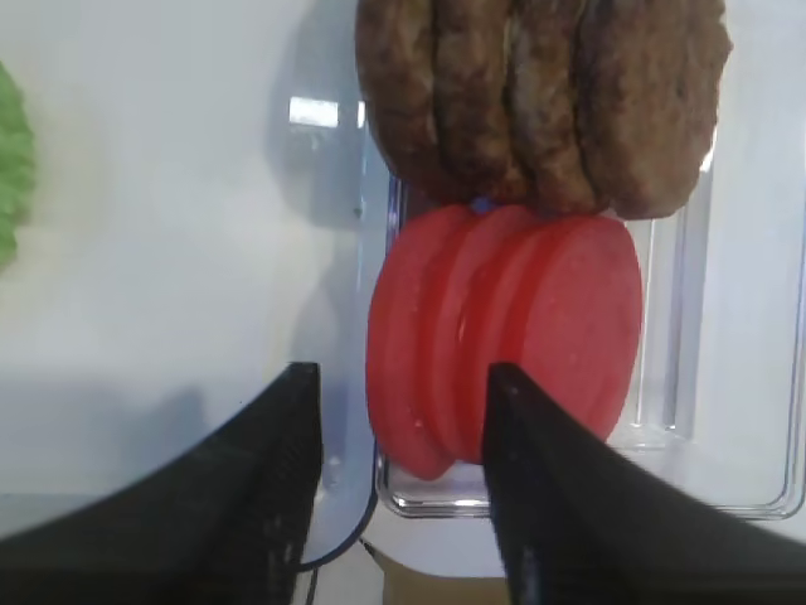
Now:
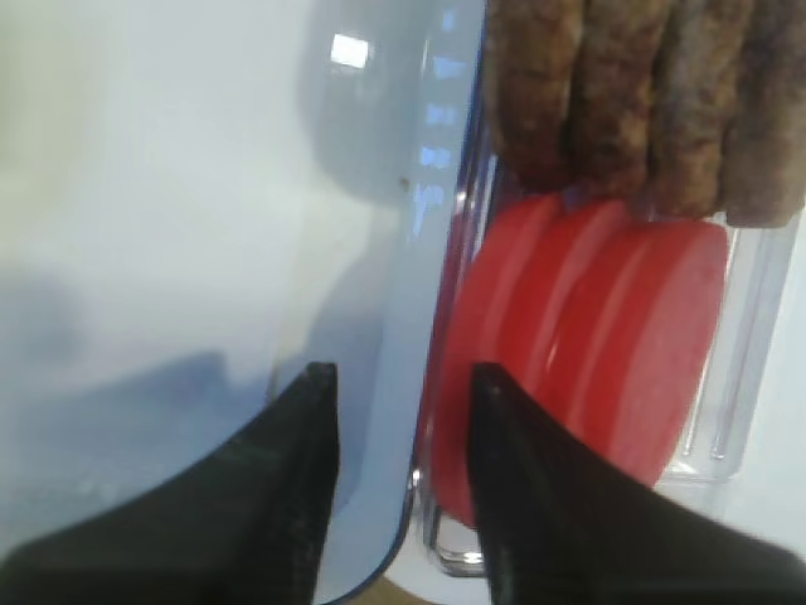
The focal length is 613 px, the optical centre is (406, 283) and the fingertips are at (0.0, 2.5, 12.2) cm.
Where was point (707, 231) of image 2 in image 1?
[598, 223]
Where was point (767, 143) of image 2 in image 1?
[609, 146]
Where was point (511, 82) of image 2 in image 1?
[384, 120]
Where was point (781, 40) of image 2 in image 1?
[596, 69]
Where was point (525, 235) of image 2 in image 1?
[424, 235]
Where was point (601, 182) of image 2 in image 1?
[484, 189]
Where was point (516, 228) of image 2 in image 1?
[416, 231]
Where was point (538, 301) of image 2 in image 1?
[440, 286]
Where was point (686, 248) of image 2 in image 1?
[576, 237]
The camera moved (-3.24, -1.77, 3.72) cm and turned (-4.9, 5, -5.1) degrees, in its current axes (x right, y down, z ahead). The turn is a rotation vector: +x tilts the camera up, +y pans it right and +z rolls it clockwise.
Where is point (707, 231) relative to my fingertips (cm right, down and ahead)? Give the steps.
Match in image 1: (598, 223)
Lens distortion: small
Without the rotation = (598, 223) rotated by (4.9, -5, 5.1) degrees = (549, 186)
Disparity in x = 549 - 707 = -158 px
Pixels from centre = 549 - 406 = 143 px
Depth = (focal length * move right - pixels from centre * move ahead) / disparity = (613 * (-3.24) - 143 * 3.72) / (-158) = (-1986.12 - 531.96) / (-158) = -2518.08 / (-158) = 15.9 cm
Right of the camera = (x - centre x) * depth / focal length = (707 - 406) * 15.9 / 613 = 7.8 cm
Down from the camera = (y - centre y) * depth / focal length = (231 - 283) * 15.9 / 613 = -1.3 cm
From the fingertips = (right, down, depth) - fingertips = (7.8, -1.3, 15.9) - (0.0, 2.5, 12.2) = (7.8, -3.8, 3.7) cm
Between the fingers? no
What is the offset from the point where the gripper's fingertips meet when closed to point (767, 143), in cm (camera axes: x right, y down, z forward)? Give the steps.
Match in image 1: (609, 146)
Lens distortion: small
Without the rotation = (609, 146) rotated by (4.9, -5, 5.1) degrees = (568, 110)
Disparity in x = 568 - 767 = -199 px
Pixels from centre = 568 - 406 = 162 px
Depth = (focal length * move right - pixels from centre * move ahead) / disparity = (613 * (-3.24) - 162 * 3.72) / (-199) = (-1986.12 - 602.64) / (-199) = -2588.76 / (-199) = 13.0 cm
Right of the camera = (x - centre x) * depth / focal length = (767 - 406) * 13.0 / 613 = 7.7 cm
Down from the camera = (y - centre y) * depth / focal length = (143 - 283) * 13.0 / 613 = -3.0 cm
From the fingertips = (right, down, depth) - fingertips = (7.7, -3.0, 13.0) - (0.0, 2.5, 12.2) = (7.7, -5.5, 0.8) cm
Between the fingers? no
